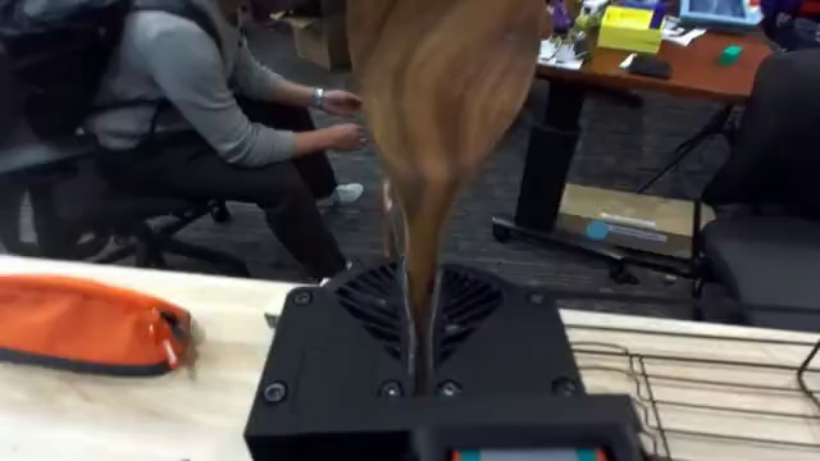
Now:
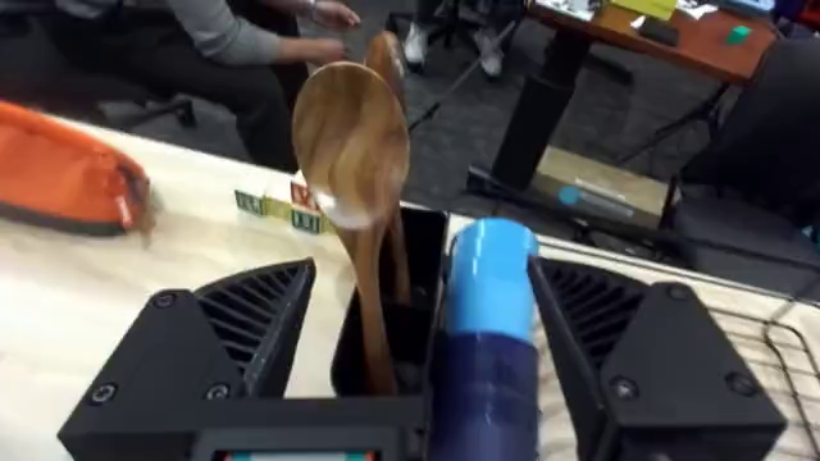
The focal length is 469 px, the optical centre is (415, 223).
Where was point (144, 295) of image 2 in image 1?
[195, 427]
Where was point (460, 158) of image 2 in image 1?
[482, 209]
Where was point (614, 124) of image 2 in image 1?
[631, 150]
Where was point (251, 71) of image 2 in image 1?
[273, 170]
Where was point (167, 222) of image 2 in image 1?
[208, 352]
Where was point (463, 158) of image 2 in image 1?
[485, 209]
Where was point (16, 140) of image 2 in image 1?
[75, 305]
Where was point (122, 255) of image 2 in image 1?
[174, 391]
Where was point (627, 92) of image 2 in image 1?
[638, 115]
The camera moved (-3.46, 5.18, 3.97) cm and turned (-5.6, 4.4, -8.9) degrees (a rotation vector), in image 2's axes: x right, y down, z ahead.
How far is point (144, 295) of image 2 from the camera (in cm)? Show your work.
Match in image 1: (195, 427)
Lens distortion: small
Corrected for the turn = (195, 427) rotated by (5.6, -4.4, 8.9) degrees = (132, 343)
Parallax in y = 343 - 295 = 48 px
Pixels from centre = 343 - 223 = 120 px
Depth = (focal length * move down - pixels from centre * move ahead) / parallax = (469 * 5.18 - 120 * 3.97) / 48 = (2429.42 - 476.4) / 48 = 1953.02 / 48 = 40.7 cm
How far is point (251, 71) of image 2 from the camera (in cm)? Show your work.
Match in image 1: (273, 170)
Lens distortion: small
Corrected for the turn = (273, 170) rotated by (5.6, -4.4, 8.9) degrees = (244, 96)
Parallax in y = 96 - 71 = 25 px
Pixels from centre = 96 - 223 = -127 px
Depth = (focal length * move down - pixels from centre * move ahead) / parallax = (469 * 5.18 - (-127) * 3.97) / 25 = (2429.42 - (-504.19)) / 25 = 2933.61 / 25 = 117.3 cm
